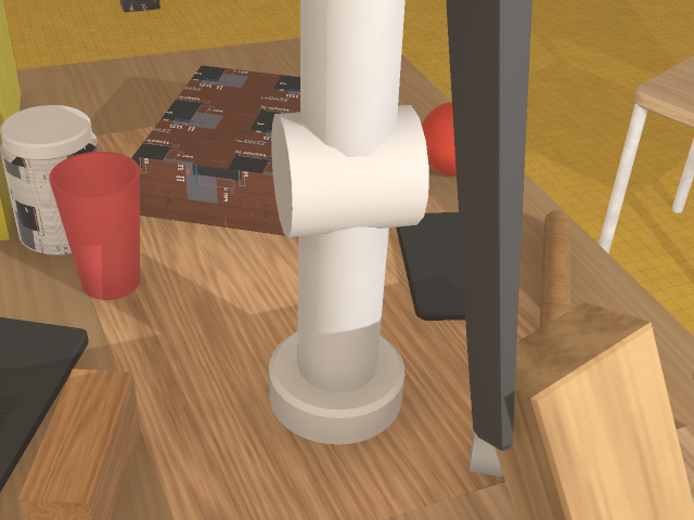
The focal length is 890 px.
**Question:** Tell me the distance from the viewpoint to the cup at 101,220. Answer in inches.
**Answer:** 27.2 inches

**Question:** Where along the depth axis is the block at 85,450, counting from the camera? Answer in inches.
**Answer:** 21.3 inches

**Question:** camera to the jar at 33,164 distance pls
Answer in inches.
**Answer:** 28.9 inches

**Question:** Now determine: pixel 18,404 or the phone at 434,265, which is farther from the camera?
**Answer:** the phone at 434,265

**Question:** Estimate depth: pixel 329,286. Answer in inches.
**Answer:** 22.4 inches

